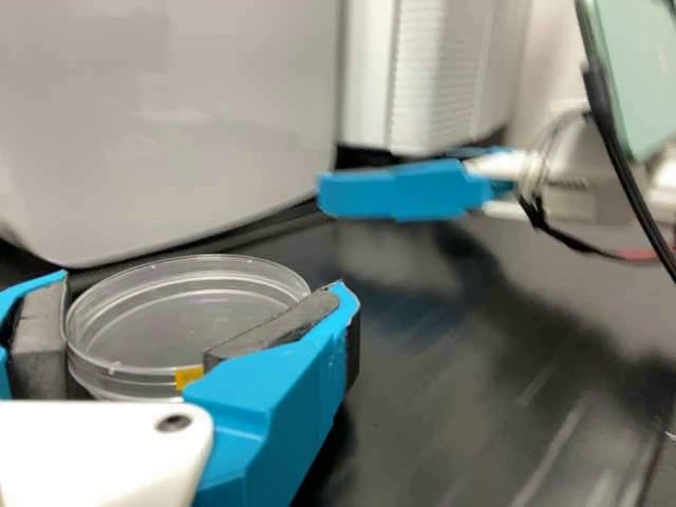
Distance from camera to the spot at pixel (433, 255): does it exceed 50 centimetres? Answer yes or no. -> no
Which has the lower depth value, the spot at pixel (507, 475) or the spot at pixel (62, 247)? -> the spot at pixel (507, 475)
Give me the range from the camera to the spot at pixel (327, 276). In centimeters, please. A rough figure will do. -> 28 centimetres
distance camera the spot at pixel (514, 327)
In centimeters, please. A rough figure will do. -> 24 centimetres
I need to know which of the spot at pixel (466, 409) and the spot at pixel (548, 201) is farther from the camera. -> the spot at pixel (548, 201)
